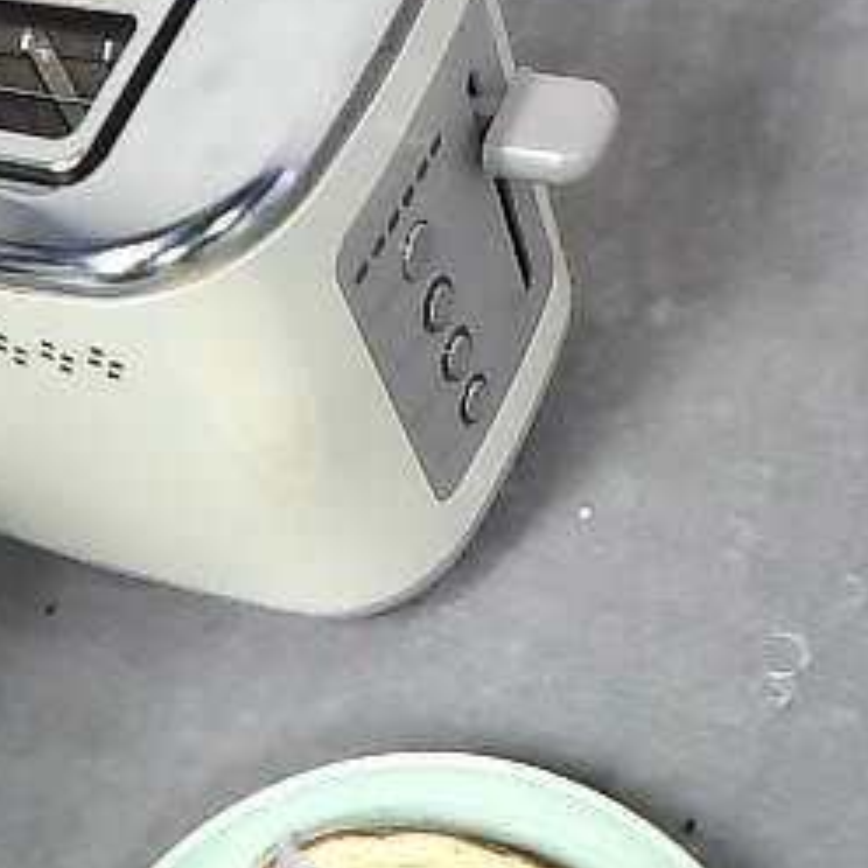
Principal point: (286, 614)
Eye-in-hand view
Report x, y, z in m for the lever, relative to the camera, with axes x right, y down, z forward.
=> (0.062, -0.118, 0.379)
